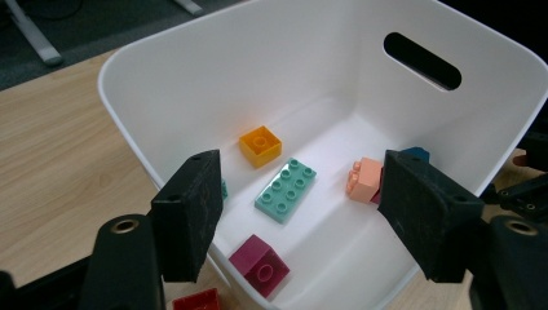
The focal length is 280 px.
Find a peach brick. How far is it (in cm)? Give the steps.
Location: (365, 178)
Opposite edges: (360, 200), (368, 158)
Apparent span = √((368 − 360)² + (200 − 158)²) = 43 px
True span ≈ 4.1 cm
Distance = focal length × true span / apparent span = 280 × 4.1 / 43 = 26.7 cm
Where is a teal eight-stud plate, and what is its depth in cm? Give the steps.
Location: (286, 189)
Opposite edges: (271, 180), (300, 199)
Apparent span = √((300 − 271)² + (199 − 180)²) = 35 px
True span ≈ 3.2 cm
Distance = focal length × true span / apparent span = 280 × 3.2 / 35 = 25.6 cm
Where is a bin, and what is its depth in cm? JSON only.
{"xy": [194, 83], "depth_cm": 20.8}
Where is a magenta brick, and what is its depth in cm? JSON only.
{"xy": [260, 262], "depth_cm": 20.8}
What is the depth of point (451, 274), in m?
0.07
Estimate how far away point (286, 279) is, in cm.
23.1
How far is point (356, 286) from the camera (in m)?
0.23
